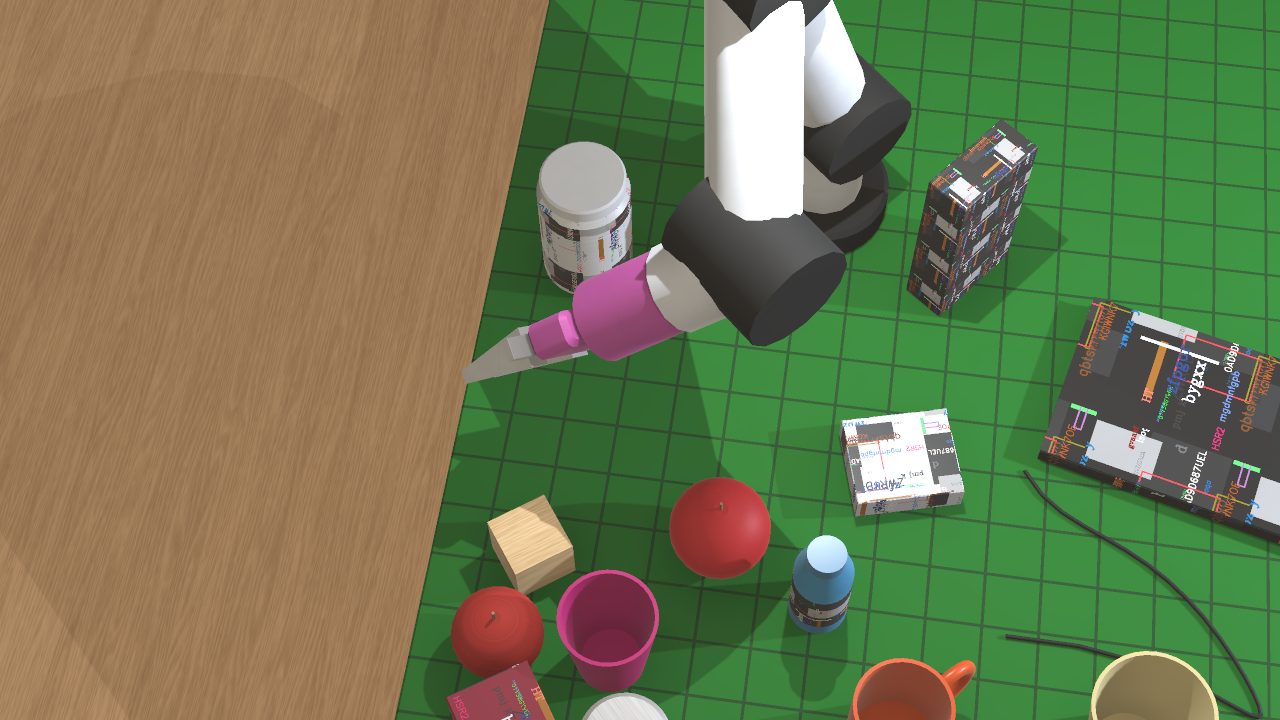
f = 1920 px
Q1. Estimate, in the real 3D scene, the distance from the block at column 532, row 545 to the bottle at column 821, row 585. (in feet) Return JSON.
A1. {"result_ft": 0.7}

Q2. Work out how far the box at column 970, row 216 is from the camera's viewpoint. (in feet) Return JSON.
A2. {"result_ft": 4.9}

Q3. the depth at the jar at column 583, row 213 in feet? Return JSON.
A3. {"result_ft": 5.0}

Q4. Of the two, the spot at pixel column 408, row 585 and the block at column 532, row 545, which is closest to the camera? Return JSON.
A4. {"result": "block at column 532, row 545"}

Q5. what depth is the bottle at column 821, row 585 at
(in feet) Return JSON.
A5. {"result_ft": 4.7}

